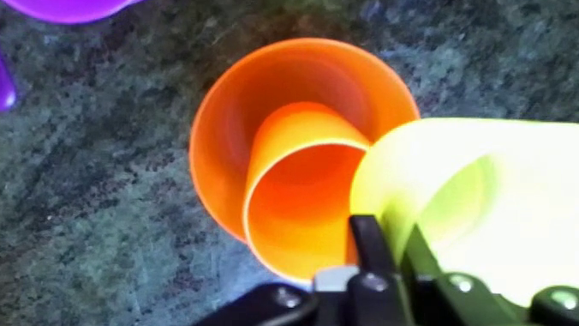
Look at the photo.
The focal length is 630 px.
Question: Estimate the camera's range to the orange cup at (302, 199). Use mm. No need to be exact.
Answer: approx. 366 mm

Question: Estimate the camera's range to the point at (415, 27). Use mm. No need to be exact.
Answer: approx. 353 mm

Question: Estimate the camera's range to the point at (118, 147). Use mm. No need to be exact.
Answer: approx. 357 mm

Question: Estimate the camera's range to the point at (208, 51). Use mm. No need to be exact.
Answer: approx. 344 mm

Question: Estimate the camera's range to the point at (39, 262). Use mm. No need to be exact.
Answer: approx. 379 mm

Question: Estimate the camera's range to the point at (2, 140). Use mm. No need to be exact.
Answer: approx. 348 mm

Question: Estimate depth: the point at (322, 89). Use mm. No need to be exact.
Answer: approx. 354 mm

